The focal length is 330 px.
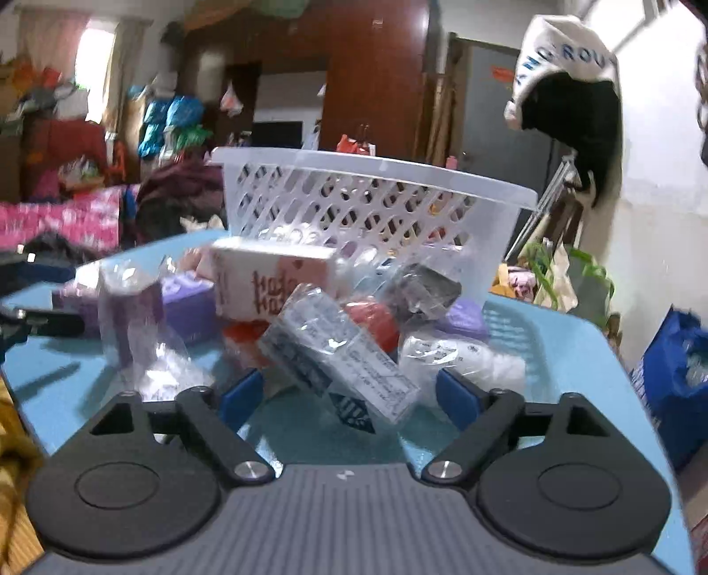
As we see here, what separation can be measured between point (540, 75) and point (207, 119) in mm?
3029

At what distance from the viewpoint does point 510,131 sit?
215.9 centimetres

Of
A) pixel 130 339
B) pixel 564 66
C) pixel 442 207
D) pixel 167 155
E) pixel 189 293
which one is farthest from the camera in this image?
pixel 167 155

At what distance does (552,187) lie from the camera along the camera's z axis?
5.120ft

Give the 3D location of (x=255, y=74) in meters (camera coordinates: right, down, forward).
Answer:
(-1.016, -2.342, 2.825)

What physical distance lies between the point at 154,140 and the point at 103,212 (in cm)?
197.8

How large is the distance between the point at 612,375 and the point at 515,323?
0.376 ft

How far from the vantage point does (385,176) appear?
210 millimetres

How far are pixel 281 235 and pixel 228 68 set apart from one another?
3.346 m

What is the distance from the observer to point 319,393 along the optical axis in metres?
0.131

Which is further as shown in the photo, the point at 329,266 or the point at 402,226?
the point at 402,226

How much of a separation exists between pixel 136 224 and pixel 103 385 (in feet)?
3.222

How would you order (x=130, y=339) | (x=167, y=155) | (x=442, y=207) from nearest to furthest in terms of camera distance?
1. (x=130, y=339)
2. (x=442, y=207)
3. (x=167, y=155)

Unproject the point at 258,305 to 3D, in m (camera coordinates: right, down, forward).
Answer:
(-0.052, 0.005, 0.181)

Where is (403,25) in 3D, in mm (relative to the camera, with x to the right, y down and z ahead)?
(397, -2045, 1856)

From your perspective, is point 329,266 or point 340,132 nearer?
point 329,266

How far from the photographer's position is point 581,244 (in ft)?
4.062

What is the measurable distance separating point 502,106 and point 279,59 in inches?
76.57

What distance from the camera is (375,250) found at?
24.4cm

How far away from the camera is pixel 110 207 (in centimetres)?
129.8

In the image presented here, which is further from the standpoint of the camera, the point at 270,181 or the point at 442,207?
the point at 270,181

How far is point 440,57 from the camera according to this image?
2.249 meters

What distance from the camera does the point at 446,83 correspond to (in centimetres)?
229.1
